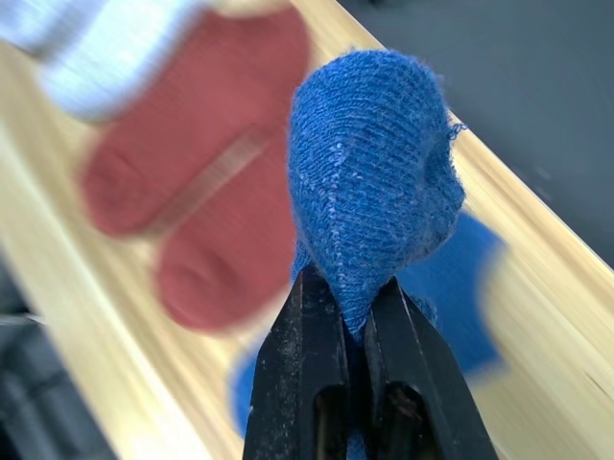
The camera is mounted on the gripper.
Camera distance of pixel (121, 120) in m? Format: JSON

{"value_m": 0.269}

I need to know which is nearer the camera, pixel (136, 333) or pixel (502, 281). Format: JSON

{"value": "pixel (502, 281)"}

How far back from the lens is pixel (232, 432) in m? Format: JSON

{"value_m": 0.226}

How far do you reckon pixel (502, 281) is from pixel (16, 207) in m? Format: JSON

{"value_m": 0.337}

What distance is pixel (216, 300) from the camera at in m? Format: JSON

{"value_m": 0.237}

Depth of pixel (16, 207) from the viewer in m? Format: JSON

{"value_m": 0.280}

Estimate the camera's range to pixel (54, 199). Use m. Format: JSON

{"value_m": 0.276}

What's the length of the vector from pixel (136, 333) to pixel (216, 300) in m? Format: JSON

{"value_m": 0.060}

